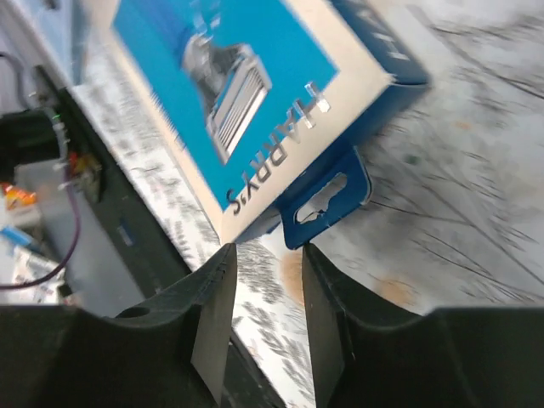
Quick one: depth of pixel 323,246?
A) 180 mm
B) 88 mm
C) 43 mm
A
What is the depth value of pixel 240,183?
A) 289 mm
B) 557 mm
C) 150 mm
C
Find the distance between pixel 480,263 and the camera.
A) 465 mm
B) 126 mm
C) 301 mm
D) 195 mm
B
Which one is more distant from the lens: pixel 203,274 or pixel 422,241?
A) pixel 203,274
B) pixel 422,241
B
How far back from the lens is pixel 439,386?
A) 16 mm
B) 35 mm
B
